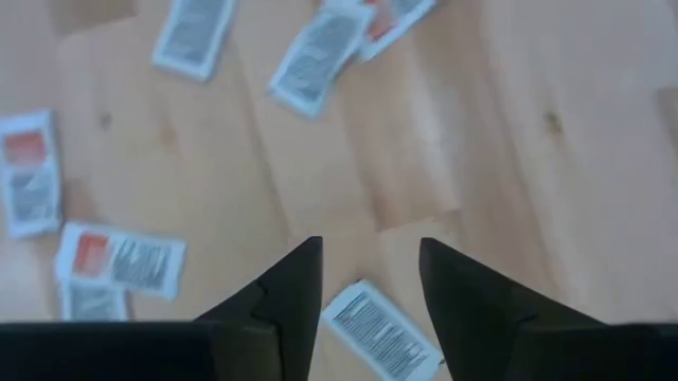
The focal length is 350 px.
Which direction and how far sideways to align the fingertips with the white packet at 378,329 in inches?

Right: 0.4 inches.

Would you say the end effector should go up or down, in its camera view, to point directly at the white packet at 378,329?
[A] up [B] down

[B] down

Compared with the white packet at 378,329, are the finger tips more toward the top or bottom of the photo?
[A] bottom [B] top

[B] top

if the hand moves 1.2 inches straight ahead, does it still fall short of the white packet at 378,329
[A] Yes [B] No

[A] Yes

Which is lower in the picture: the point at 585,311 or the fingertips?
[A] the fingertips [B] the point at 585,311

[B] the point at 585,311

